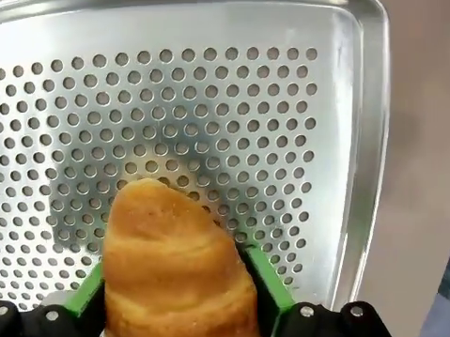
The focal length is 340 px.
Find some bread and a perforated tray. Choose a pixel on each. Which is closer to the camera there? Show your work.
Bread: pixel (180, 298), depth ≈ 10.0 cm
Perforated tray: pixel (235, 91), depth ≈ 12.7 cm
Compare the depths: 10.0 < 12.7
Answer: bread
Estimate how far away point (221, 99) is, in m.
0.126
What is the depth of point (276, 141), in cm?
13.3
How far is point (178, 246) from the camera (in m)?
0.105
